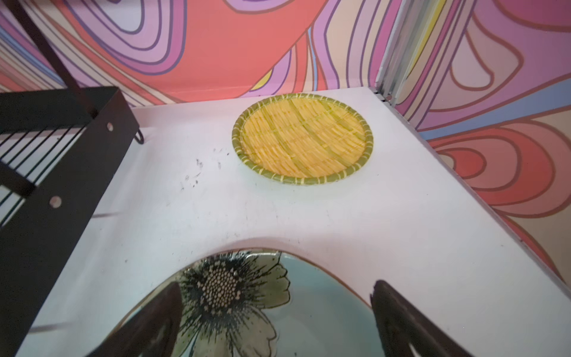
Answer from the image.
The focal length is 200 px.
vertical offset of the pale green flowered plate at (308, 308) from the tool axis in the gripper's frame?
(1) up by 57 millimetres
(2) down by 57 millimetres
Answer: 2
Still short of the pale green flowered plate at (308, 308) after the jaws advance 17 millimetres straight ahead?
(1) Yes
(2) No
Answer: 1
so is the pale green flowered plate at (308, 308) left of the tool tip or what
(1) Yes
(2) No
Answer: 2
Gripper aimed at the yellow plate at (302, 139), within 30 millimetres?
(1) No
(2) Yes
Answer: 1
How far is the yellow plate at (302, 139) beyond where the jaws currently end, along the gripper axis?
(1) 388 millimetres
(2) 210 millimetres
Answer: 2
